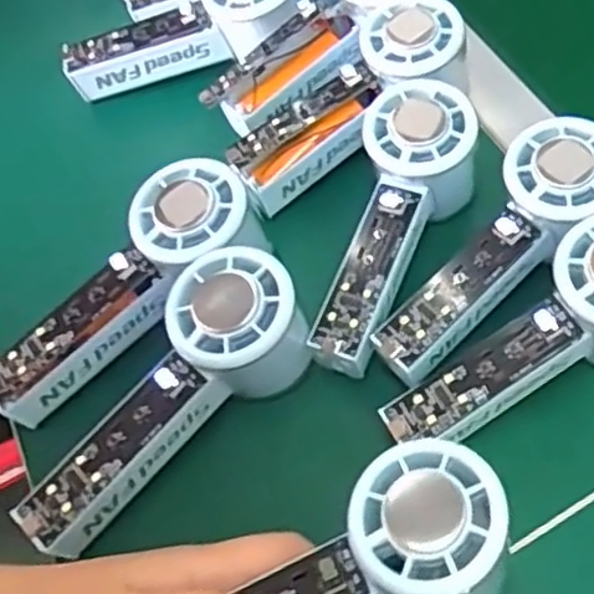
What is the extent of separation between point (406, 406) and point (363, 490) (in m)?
0.056

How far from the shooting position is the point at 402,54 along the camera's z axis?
41.2 centimetres

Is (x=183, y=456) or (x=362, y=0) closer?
(x=183, y=456)

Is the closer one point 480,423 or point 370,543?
point 370,543

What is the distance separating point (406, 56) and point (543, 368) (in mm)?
185

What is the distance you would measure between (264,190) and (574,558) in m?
0.498

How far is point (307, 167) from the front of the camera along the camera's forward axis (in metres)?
0.424

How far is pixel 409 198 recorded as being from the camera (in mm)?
388

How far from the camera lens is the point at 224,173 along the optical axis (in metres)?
0.384

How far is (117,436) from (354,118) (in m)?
0.202

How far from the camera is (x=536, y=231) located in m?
0.361

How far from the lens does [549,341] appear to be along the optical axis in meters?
0.327

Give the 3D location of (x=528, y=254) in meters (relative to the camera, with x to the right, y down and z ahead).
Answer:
(0.111, -0.021, 0.362)

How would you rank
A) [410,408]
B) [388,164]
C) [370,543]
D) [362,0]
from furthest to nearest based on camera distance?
[362,0], [388,164], [410,408], [370,543]

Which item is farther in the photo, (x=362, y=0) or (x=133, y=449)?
(x=362, y=0)

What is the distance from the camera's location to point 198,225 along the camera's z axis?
37.4cm

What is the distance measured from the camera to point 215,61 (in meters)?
0.493

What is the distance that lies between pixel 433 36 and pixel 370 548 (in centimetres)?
26.7

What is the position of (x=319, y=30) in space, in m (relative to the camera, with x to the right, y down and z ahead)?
(0.014, -0.158, 0.454)

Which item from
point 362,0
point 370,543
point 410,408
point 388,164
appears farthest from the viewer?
point 362,0

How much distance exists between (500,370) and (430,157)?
11.4cm

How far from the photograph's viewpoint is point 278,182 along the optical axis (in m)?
0.421

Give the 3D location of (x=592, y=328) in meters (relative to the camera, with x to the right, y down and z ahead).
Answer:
(0.129, 0.014, 0.328)
